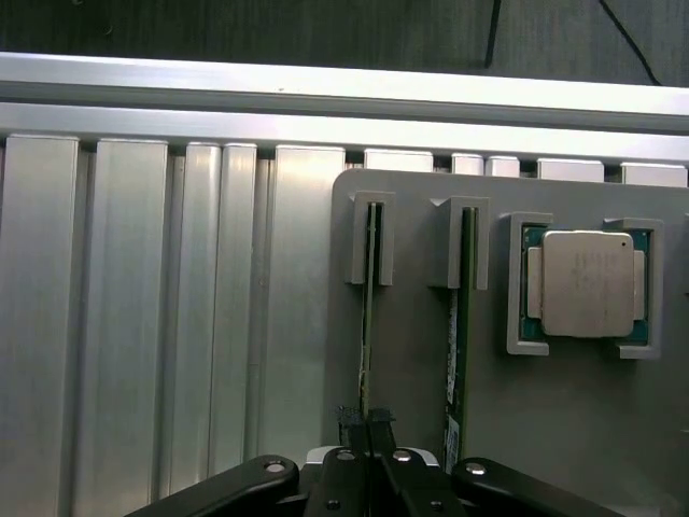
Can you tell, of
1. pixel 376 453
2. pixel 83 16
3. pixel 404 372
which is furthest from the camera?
pixel 83 16

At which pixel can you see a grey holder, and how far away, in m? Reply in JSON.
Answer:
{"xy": [409, 355], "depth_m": 0.181}

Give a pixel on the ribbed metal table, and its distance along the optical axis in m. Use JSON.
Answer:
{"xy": [129, 322], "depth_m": 0.184}

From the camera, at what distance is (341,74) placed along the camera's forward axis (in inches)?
7.58

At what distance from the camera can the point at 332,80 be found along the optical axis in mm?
192

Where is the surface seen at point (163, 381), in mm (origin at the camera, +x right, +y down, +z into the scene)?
(-79, 52, 185)

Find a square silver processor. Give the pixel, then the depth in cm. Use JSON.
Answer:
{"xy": [587, 281], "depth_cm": 17.1}

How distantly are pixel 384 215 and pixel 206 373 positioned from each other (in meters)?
0.10

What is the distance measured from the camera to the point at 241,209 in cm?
18.7

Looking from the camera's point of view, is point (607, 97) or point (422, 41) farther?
point (422, 41)

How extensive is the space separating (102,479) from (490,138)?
0.23 meters

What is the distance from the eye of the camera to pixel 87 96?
7.44 inches

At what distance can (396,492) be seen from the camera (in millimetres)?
93

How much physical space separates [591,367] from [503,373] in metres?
0.04

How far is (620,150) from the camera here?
0.20 metres

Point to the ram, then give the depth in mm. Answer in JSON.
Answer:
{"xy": [369, 322], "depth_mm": 162}

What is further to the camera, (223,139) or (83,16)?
(83,16)

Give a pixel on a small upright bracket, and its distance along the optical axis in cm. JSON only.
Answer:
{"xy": [388, 239], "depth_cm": 16.1}

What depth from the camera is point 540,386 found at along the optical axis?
18.2cm

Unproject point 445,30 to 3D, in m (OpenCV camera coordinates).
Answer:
(0.257, -0.590, 1.065)

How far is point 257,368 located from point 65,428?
8.7 cm

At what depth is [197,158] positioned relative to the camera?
0.616ft
